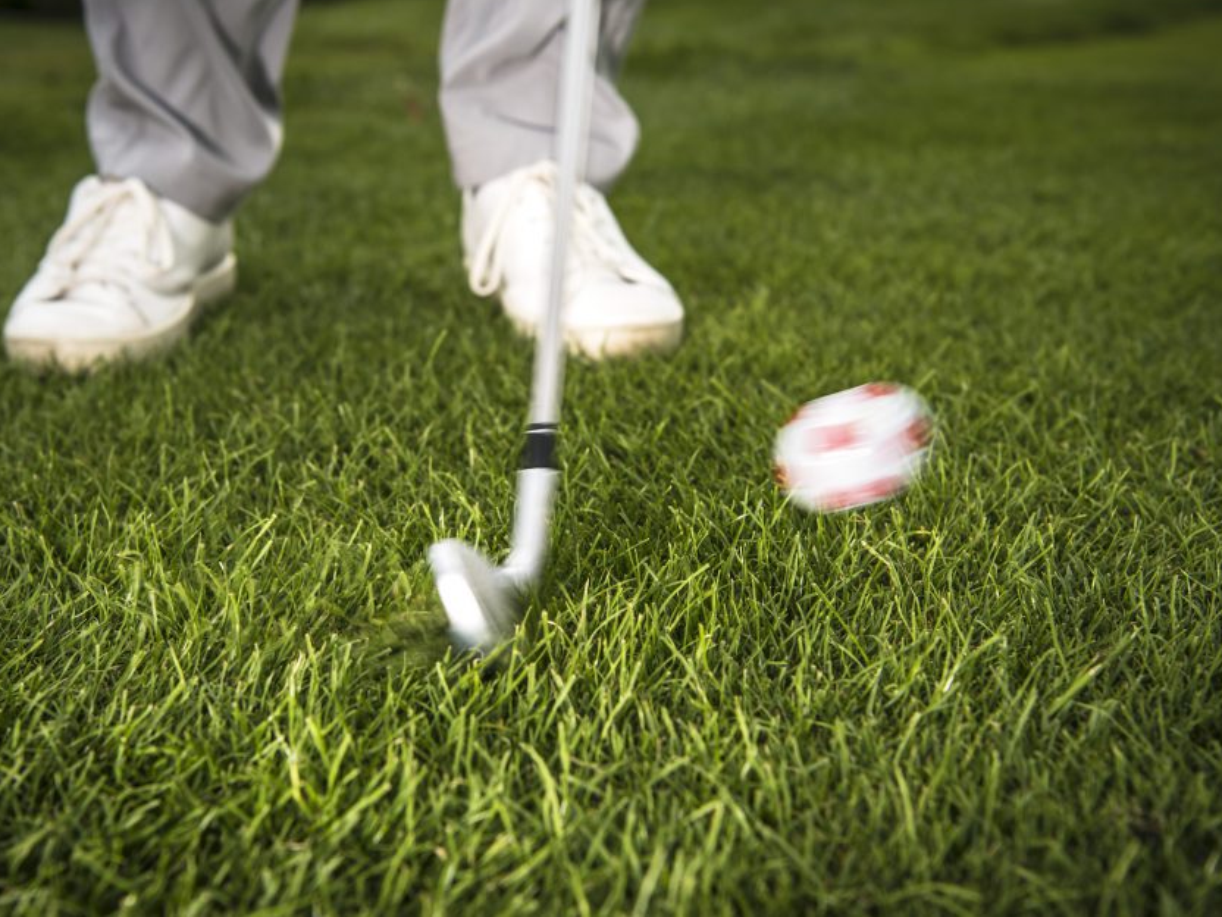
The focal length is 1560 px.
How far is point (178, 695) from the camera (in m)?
0.62
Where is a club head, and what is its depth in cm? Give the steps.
Position in the image: (475, 595)
Edges: (441, 541), (503, 641)
Apparent span = sqrt((503 - 441)^2 + (641 - 541)^2) = 118 px
Actual span: about 4.6 cm
Distance from the camera = focal length * actual span / apparent span = 1560 * 4.6 / 118 = 60.8 cm
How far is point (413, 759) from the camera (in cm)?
59.6
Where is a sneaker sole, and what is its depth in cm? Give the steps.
Position in the image: (127, 347)
Edges: (15, 362), (235, 284)
Apparent span = sqrt((235 - 15)^2 + (362 - 284)^2) = 233 px
Actual span: about 14.3 cm
Distance from the camera = focal length * actual span / apparent span = 1560 * 14.3 / 233 = 95.7 cm
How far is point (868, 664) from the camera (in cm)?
64.1
